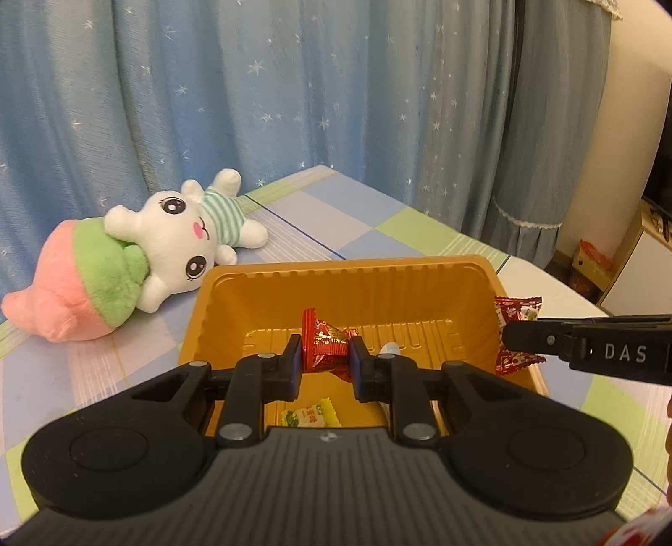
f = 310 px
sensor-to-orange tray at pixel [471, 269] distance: 11.1 in.
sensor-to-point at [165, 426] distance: 2.2 in.
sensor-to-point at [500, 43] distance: 31.7 in.
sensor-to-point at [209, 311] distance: 10.0 in.
